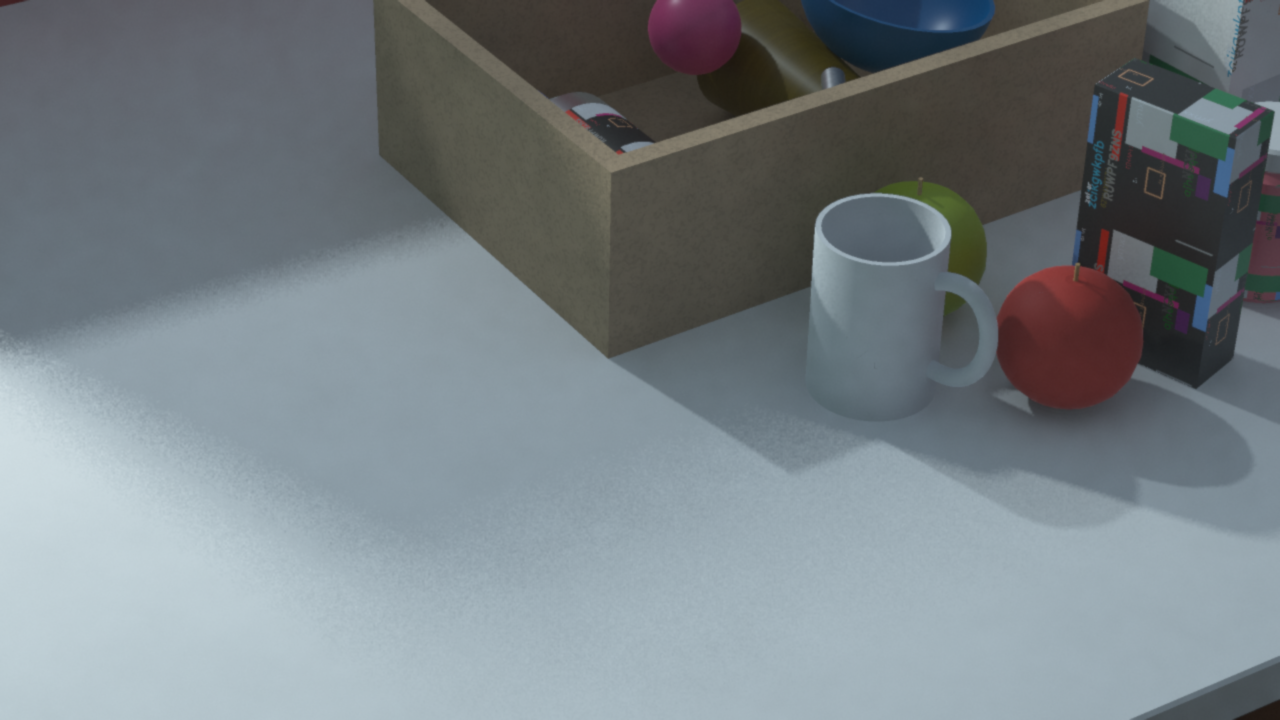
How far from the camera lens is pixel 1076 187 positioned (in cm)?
171.8

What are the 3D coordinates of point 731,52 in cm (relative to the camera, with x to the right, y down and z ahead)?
(5.5, -18.6, 170.5)

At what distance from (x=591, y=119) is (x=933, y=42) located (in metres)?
0.211

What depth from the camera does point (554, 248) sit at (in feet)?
5.173

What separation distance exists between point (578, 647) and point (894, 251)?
12.33 inches

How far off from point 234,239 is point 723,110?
0.331 m

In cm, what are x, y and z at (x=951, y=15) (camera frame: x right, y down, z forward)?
(19.4, -21.4, 175.6)

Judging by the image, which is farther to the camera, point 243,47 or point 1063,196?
point 243,47

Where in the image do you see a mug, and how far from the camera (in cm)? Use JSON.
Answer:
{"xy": [885, 309], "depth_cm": 147.8}

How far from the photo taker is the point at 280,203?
5.546 ft

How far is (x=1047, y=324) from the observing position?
1.489 meters

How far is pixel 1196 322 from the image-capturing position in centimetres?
152.8

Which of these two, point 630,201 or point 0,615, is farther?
point 630,201

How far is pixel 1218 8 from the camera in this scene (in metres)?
1.652

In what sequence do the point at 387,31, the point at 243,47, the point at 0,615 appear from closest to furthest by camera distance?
the point at 0,615
the point at 387,31
the point at 243,47

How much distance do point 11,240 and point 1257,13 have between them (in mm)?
741

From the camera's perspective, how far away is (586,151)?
1512mm

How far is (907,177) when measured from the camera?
5.339 ft

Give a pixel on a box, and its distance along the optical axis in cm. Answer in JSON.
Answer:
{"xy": [1174, 210], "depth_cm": 150.5}
